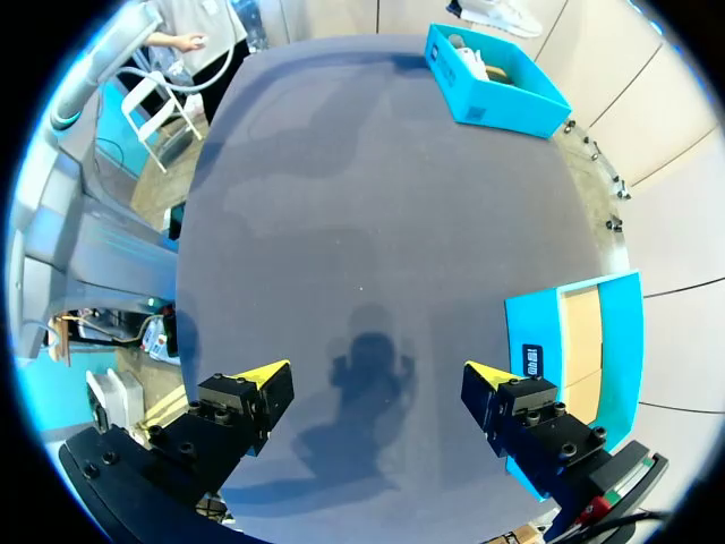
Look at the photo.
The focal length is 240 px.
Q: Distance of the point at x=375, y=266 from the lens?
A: The camera is separated from the point at x=375, y=266 by 387 millimetres.
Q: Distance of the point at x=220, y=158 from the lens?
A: The camera is separated from the point at x=220, y=158 by 422 millimetres.
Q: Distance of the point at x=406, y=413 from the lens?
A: The camera is separated from the point at x=406, y=413 by 349 millimetres.
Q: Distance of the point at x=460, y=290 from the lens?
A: The camera is separated from the point at x=460, y=290 by 384 millimetres.
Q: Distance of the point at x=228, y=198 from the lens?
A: The camera is separated from the point at x=228, y=198 by 404 millimetres.
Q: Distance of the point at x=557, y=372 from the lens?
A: The camera is separated from the point at x=557, y=372 by 235 millimetres.
